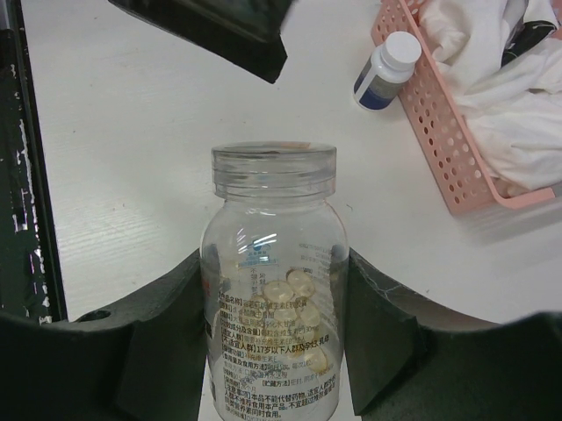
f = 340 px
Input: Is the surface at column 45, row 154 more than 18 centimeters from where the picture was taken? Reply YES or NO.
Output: YES
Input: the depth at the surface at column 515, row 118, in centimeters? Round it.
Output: It's roughly 37 centimeters from the lens.
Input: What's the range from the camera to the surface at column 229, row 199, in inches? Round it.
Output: It's about 4 inches away.
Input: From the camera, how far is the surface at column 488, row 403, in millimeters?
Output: Around 47 millimeters.
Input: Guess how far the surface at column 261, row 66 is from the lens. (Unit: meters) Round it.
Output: 0.14 meters from the camera.
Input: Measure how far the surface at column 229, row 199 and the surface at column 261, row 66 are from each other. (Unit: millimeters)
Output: My estimate is 72 millimeters.
